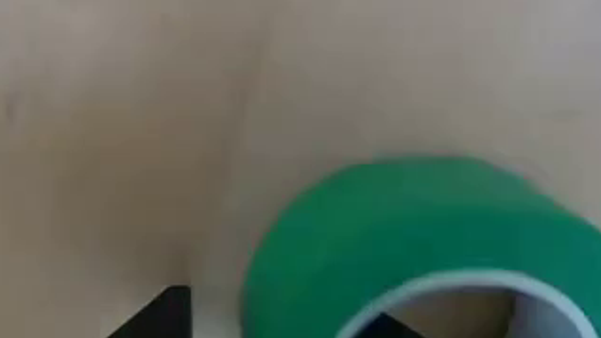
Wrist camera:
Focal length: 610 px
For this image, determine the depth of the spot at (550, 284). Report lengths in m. The spot at (550, 284) lies at roughly 0.096 metres from the camera.
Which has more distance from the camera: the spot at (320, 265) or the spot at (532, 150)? Looking at the spot at (532, 150) and the spot at (320, 265), the one further back is the spot at (532, 150).
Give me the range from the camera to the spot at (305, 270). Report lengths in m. The photo places the spot at (305, 270) at a depth of 0.093 metres.
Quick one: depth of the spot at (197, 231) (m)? The camera's distance to the spot at (197, 231) comes out to 0.108 metres.
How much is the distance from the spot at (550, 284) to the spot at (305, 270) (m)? The vector from the spot at (550, 284) to the spot at (305, 270) has a length of 0.036 metres.
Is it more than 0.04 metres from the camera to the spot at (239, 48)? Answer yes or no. Yes.
